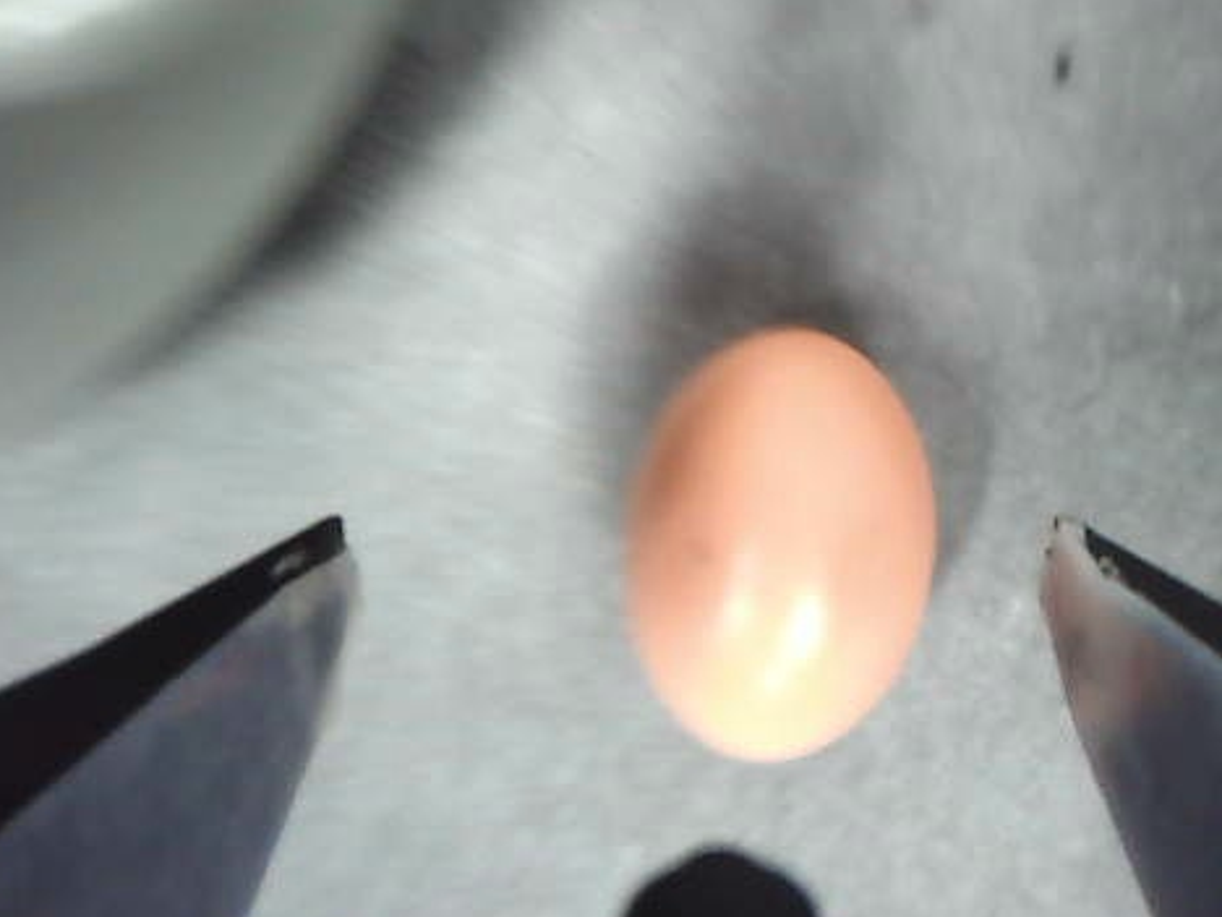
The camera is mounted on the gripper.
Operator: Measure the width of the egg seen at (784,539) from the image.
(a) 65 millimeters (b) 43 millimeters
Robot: b
